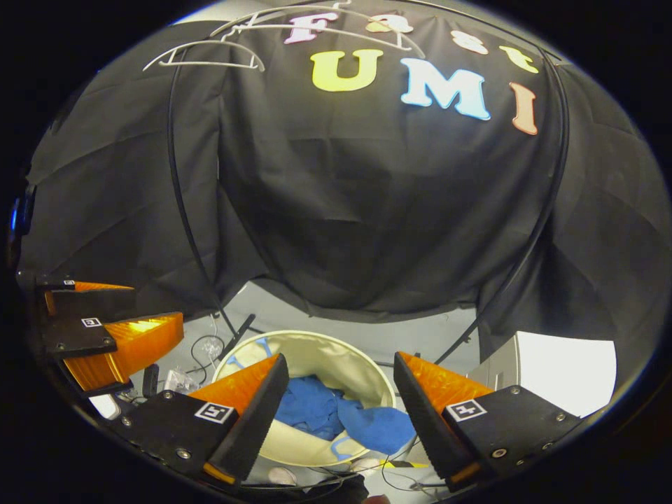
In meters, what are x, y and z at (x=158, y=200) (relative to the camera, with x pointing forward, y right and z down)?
(0.643, -0.688, -0.231)

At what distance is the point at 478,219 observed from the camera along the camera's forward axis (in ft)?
2.588

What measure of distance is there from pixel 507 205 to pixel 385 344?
952 mm

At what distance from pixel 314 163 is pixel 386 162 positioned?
264 millimetres

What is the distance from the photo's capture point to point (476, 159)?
653 mm

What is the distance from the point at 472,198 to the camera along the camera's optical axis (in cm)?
74.4

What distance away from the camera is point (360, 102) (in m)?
0.616

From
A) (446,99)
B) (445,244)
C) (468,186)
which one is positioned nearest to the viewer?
(446,99)

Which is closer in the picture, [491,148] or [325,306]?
[491,148]

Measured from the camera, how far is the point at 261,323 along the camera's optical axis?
1105mm

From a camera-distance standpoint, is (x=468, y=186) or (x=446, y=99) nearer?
(x=446, y=99)

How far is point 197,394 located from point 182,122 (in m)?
1.015

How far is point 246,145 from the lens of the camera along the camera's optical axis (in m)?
0.757

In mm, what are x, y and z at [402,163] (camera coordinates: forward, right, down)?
(723, 238, -363)

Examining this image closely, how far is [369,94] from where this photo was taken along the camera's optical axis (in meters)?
0.591

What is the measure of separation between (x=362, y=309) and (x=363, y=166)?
81.4 centimetres

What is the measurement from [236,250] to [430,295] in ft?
3.308

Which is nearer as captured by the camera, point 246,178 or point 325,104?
point 325,104

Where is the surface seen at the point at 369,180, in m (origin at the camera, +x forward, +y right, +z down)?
(0.776, 0.121, -0.299)

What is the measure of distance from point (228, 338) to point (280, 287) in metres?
0.436

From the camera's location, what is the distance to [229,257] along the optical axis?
1.058 m

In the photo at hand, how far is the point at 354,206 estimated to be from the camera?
84.4cm

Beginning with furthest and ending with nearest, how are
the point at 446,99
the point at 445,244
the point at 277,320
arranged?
the point at 277,320, the point at 445,244, the point at 446,99
